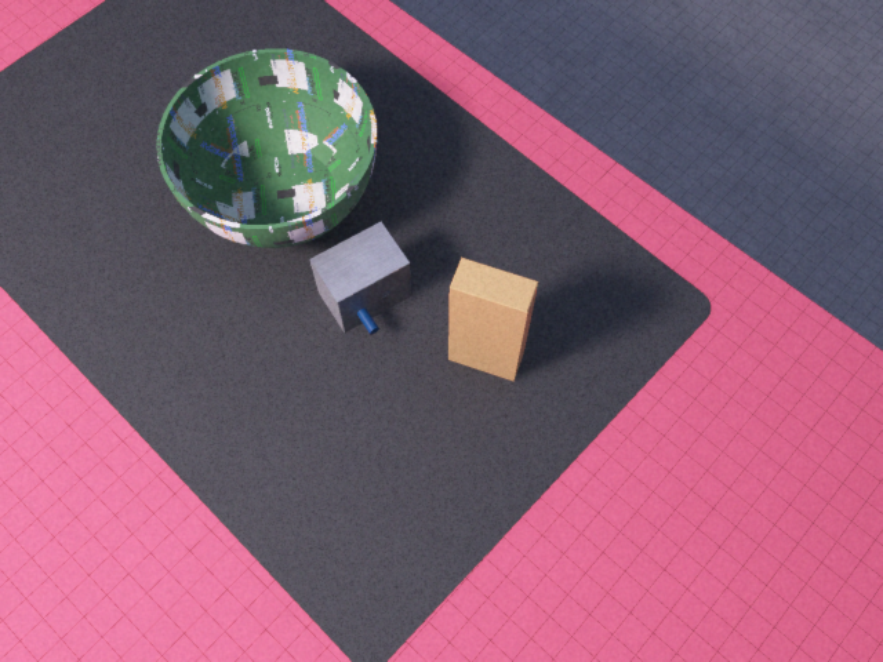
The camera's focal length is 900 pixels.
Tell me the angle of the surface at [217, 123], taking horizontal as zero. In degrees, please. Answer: 64
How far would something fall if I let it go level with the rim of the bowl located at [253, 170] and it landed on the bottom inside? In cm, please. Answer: 8.5
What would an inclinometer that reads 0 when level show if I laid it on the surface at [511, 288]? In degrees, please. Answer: 0
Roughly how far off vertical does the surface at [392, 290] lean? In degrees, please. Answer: 1
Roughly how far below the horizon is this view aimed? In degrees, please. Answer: 66
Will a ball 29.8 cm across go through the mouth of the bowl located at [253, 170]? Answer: No
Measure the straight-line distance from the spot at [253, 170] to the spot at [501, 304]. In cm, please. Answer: 31.1
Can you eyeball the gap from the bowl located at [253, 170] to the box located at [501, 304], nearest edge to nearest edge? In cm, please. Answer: 11.5
